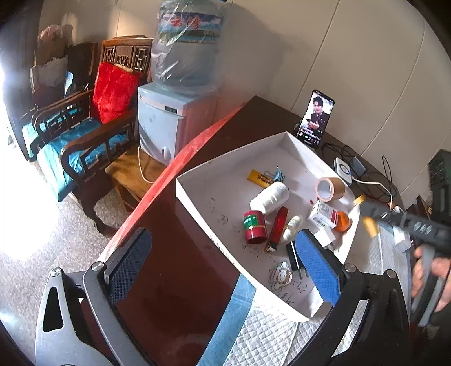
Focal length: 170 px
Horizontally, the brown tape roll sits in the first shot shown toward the right.
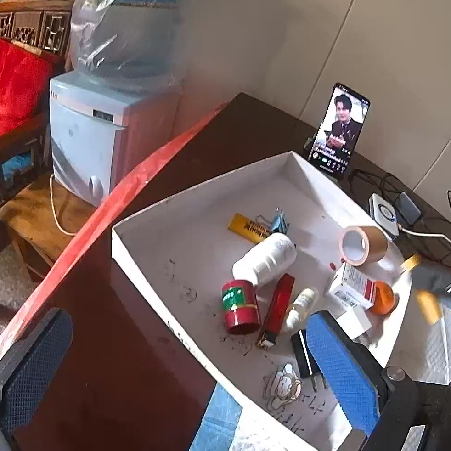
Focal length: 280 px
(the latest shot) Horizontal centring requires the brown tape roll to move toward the left.
